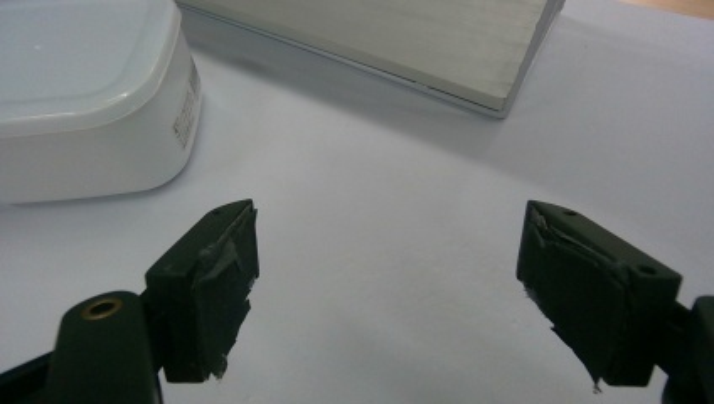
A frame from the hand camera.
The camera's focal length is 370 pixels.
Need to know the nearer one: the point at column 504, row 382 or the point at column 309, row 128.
The point at column 504, row 382.
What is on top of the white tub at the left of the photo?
A translucent lid is on top of the white tub.
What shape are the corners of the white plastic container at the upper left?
The container's corners are rounded.
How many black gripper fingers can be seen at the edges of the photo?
Two black gripper fingers can be seen.
